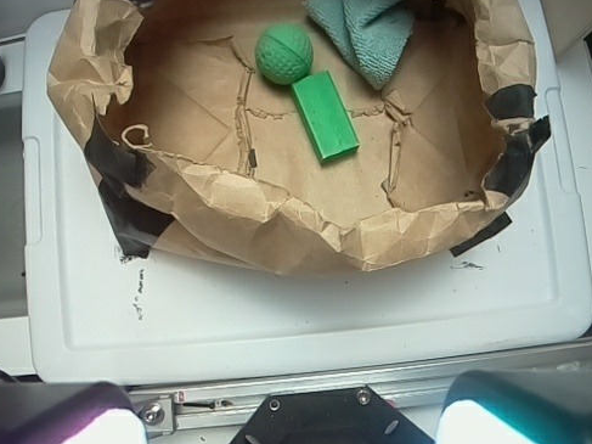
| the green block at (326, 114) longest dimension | 0.068 m. |
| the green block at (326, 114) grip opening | 0.034 m. |
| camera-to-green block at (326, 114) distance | 0.302 m. |
